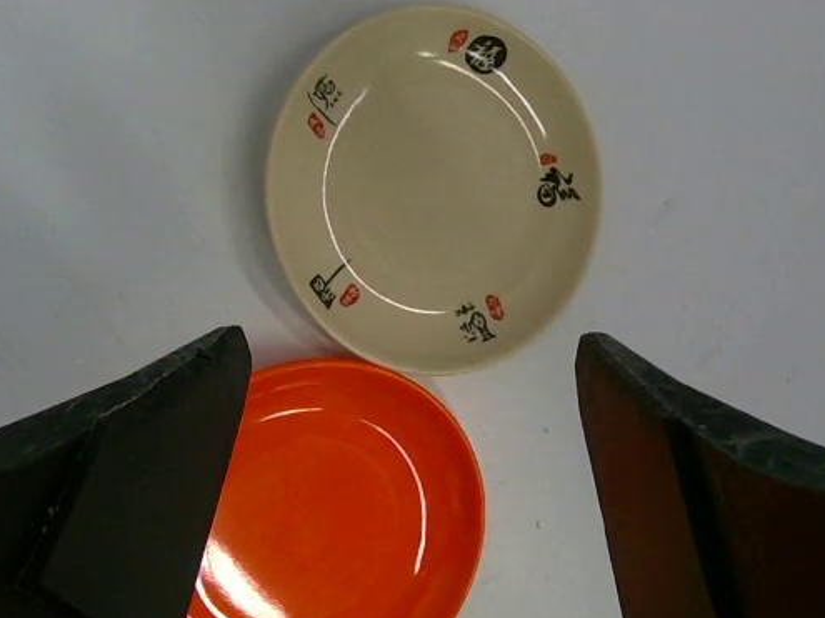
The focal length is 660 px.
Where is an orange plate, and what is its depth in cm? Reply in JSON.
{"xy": [337, 515], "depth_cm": 27.1}
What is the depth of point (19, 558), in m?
0.071
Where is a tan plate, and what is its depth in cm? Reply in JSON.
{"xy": [432, 185], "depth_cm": 28.0}
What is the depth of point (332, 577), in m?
0.272
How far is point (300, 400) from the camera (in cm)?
25.8
